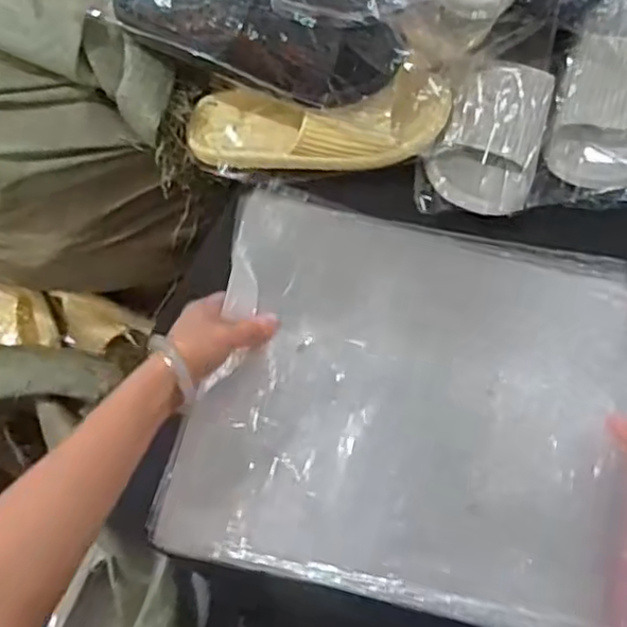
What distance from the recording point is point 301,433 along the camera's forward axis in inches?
23.34

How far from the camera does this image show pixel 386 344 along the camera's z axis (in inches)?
23.77

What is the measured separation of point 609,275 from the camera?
0.606 meters

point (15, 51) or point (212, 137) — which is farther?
point (212, 137)

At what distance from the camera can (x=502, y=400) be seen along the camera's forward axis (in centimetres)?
59.7

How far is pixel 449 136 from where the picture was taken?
64.6 cm

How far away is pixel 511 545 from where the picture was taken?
569mm

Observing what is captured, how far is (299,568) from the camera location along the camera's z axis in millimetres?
566

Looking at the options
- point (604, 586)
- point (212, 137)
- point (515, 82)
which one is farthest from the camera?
point (212, 137)

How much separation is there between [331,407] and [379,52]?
312 mm

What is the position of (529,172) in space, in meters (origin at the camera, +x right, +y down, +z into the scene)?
(0.209, -0.136, 0.648)

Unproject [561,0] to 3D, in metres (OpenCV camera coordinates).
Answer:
(0.228, -0.287, 0.599)

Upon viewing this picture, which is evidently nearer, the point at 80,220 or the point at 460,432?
the point at 460,432

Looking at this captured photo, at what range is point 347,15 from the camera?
0.559m

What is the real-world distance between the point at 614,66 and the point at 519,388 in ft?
1.046

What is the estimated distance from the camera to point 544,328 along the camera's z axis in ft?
1.969

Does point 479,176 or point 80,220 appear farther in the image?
point 80,220

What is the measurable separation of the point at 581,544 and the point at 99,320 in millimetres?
680

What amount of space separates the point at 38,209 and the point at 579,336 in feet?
1.777

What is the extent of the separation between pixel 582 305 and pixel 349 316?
0.671ft

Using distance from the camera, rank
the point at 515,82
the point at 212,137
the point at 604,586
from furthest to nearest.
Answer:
the point at 212,137, the point at 515,82, the point at 604,586

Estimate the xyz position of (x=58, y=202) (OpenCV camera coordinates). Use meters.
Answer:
(-0.261, -0.116, 0.713)

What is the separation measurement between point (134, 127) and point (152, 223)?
0.136 meters
